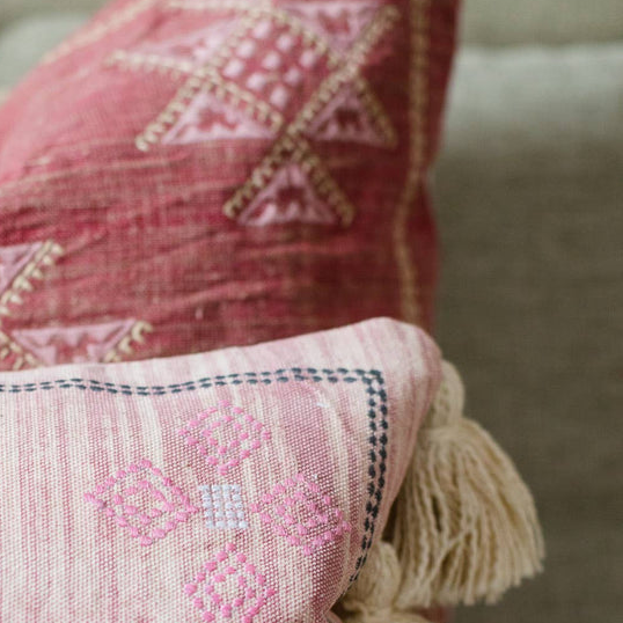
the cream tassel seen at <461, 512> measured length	93 millimetres
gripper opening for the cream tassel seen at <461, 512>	56 millimetres
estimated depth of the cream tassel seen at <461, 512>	600 millimetres
